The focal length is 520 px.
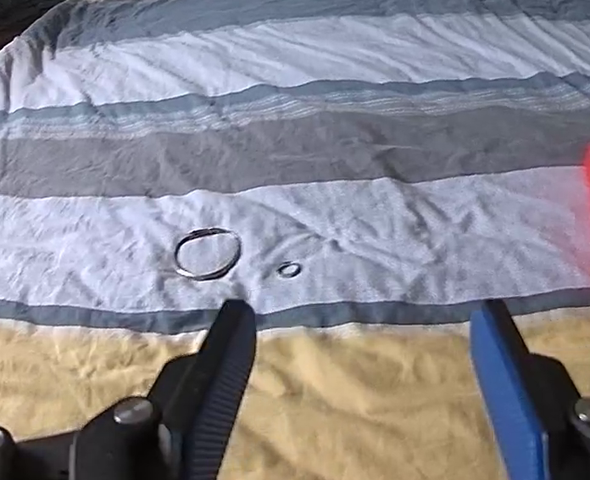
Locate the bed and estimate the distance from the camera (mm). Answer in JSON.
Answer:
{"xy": [336, 128], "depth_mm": 670}

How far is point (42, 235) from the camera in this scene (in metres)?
0.569

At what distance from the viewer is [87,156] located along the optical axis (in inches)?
27.49

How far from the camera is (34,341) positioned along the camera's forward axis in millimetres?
451

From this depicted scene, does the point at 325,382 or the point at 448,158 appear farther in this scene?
the point at 448,158

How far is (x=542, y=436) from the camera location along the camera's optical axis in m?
0.070

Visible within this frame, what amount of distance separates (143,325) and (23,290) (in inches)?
6.11

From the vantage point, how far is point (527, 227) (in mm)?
499

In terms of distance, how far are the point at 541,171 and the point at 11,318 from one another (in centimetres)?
60.4

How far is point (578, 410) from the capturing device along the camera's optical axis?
72mm

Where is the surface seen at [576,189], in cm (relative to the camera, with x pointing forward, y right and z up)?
(52.5, 31.5, 5.1)

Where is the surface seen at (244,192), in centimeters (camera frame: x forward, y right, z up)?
(59.1, -5.8, 5.4)

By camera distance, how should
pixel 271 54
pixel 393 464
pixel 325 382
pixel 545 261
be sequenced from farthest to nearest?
pixel 271 54 → pixel 545 261 → pixel 325 382 → pixel 393 464

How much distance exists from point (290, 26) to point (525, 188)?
64.8 centimetres

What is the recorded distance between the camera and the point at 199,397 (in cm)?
8.8

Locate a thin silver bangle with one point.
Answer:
(208, 256)

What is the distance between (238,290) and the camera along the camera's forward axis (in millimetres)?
483

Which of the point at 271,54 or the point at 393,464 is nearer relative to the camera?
the point at 393,464

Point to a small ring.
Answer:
(286, 270)

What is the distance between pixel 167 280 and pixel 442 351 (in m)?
0.265
